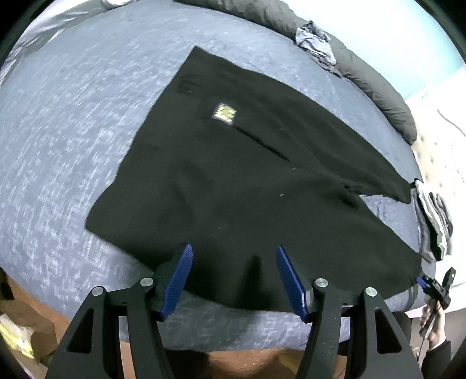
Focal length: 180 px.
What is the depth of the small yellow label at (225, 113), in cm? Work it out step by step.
Real size ≈ 2.7 cm
Edges: (215, 109), (234, 117)
Apparent size = √((234 − 215)² + (117 − 109)²) = 21 px
Distance = focal length × real size / apparent size = 180 × 2.7 / 21 = 23.1 cm
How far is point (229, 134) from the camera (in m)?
0.217
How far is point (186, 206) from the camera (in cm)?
17.0
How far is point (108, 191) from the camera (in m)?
0.145
